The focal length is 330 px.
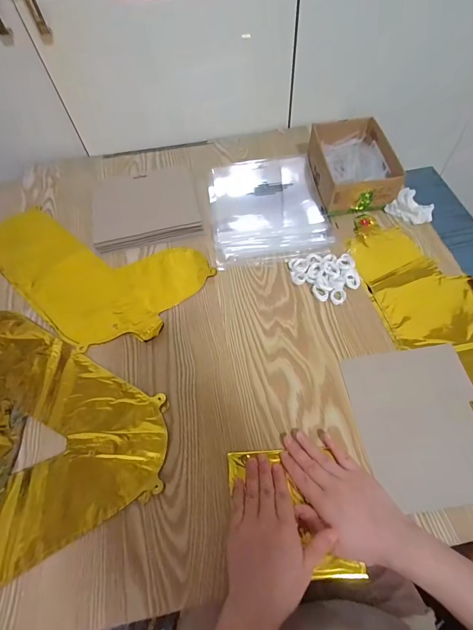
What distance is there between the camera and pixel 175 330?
1.665 ft

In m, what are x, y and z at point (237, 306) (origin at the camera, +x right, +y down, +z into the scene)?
(0.001, -0.014, 0.526)

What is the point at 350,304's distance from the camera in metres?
0.515

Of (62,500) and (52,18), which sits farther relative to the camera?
(52,18)

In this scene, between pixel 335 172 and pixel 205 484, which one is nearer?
pixel 205 484

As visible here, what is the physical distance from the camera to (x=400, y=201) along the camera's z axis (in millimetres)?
595

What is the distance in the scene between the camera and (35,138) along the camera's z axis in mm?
868

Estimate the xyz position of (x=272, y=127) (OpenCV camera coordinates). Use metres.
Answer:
(0.083, -0.434, 0.764)

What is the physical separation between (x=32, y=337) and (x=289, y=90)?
2.314ft

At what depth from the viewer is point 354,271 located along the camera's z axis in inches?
20.95

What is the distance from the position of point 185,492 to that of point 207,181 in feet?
1.796

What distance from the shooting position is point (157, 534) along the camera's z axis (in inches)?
14.75

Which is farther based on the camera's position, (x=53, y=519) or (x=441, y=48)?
(x=441, y=48)

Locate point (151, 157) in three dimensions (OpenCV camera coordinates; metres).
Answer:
(-0.189, -0.350, 0.738)

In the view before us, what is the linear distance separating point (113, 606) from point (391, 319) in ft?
1.620

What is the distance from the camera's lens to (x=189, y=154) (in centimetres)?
73.2

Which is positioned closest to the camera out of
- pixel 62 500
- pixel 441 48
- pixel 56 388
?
pixel 62 500

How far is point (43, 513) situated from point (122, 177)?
0.600 metres

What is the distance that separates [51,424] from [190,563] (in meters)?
0.248

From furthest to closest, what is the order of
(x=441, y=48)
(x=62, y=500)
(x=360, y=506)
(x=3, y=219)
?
(x=441, y=48) → (x=3, y=219) → (x=62, y=500) → (x=360, y=506)

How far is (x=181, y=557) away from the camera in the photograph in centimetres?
36.1

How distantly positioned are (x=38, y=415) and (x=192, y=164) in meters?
0.551

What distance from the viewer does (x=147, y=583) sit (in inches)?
13.89
